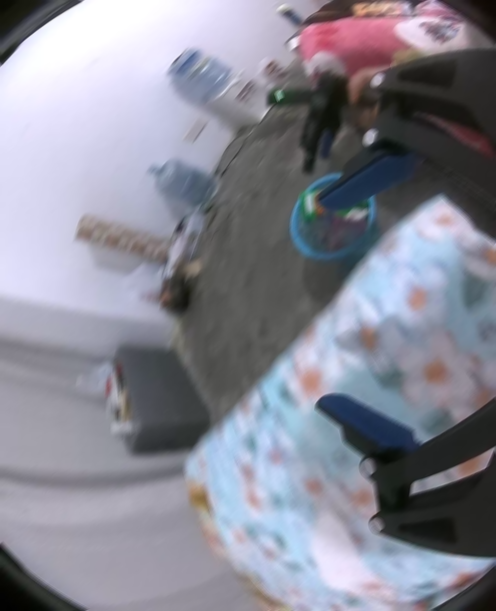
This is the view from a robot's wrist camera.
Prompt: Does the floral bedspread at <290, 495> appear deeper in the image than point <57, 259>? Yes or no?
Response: No.

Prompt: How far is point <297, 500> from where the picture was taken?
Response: 19.8 cm.

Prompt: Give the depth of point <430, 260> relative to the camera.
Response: 15.8 cm.

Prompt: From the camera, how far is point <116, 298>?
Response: 131.8 cm.

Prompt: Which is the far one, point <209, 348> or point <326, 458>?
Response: Point <209, 348>.

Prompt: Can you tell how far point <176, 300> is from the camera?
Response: 135.5 cm.

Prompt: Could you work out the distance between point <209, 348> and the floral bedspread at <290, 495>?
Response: 101.6 cm.

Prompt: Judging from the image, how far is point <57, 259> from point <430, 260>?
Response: 189.1 cm.

